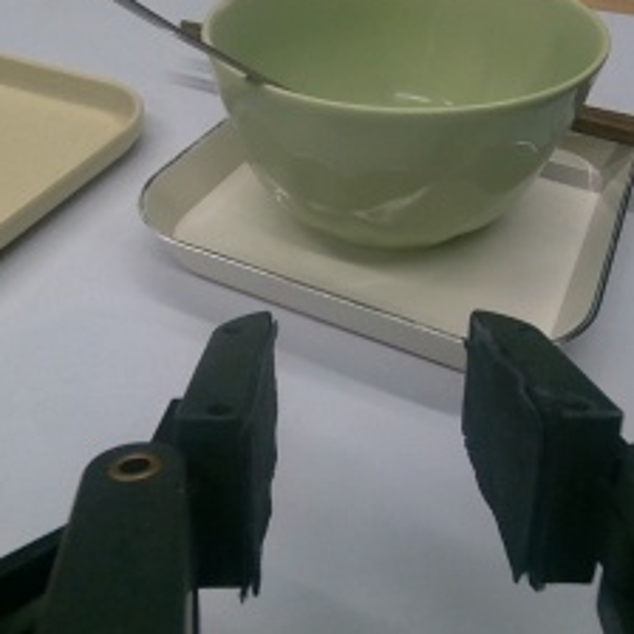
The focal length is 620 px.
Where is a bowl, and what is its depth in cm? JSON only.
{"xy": [437, 75], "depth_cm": 24.2}
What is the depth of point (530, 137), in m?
0.162
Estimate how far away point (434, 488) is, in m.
0.155
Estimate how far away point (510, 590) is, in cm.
13.8
